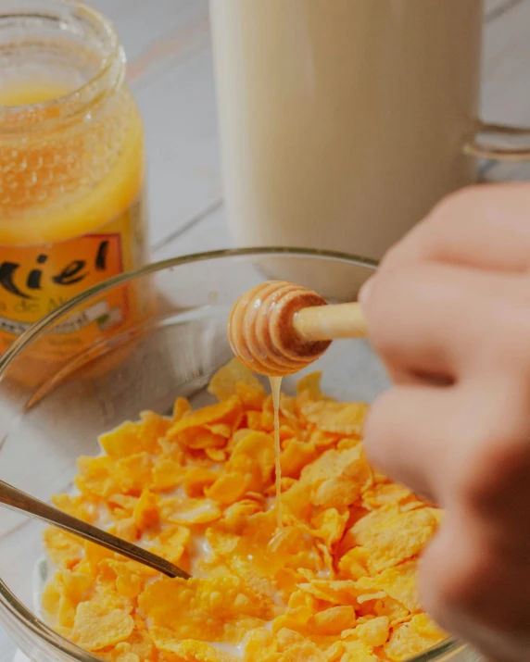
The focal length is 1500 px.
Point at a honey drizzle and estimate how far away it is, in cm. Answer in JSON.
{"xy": [276, 445], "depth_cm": 51.1}
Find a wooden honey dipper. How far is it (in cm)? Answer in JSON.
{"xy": [288, 327], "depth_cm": 40.6}
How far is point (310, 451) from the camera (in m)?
0.54
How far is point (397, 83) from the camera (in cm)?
53.9
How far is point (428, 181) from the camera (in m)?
0.58
